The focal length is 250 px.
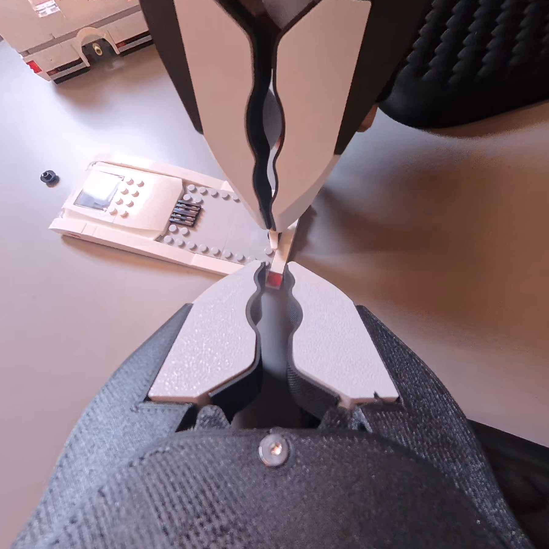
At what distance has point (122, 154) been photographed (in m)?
0.180

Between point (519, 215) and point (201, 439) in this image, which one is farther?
point (519, 215)

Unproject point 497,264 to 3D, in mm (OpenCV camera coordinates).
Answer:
(130, -5, 143)

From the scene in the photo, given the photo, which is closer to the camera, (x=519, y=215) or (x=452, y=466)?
(x=452, y=466)

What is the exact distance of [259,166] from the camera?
0.115m

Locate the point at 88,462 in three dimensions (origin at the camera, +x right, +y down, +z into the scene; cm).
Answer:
(-3.9, 3.9, 5.0)

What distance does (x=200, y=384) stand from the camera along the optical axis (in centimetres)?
6.6

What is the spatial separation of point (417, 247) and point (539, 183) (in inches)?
3.66

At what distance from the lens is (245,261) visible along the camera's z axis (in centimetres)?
15.2

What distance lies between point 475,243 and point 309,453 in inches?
6.37

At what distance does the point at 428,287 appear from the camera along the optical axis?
0.466ft

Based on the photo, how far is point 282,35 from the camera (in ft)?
0.265

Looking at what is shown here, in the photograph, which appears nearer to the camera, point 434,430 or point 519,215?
point 434,430

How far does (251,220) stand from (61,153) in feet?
0.559

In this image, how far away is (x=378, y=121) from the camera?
187 millimetres

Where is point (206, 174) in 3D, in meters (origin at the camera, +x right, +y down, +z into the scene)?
(-0.050, -0.073, 0.183)

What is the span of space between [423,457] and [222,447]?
0.140 feet

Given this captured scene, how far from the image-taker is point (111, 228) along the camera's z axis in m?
0.162

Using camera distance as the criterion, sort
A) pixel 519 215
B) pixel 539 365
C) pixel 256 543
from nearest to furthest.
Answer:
pixel 256 543, pixel 539 365, pixel 519 215

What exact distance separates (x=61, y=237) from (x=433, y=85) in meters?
0.277

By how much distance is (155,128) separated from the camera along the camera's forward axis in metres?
0.202

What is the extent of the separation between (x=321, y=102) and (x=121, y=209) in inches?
5.48

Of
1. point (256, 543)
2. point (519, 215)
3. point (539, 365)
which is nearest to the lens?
point (256, 543)
